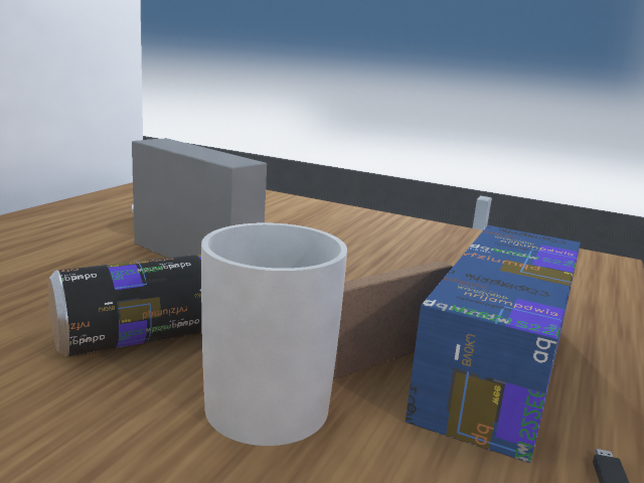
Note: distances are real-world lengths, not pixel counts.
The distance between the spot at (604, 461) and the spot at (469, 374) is 7.9 centimetres.
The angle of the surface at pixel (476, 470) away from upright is 90 deg.
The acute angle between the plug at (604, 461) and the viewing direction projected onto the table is 11 deg.
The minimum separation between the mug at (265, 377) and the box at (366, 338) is 1.5 centimetres.
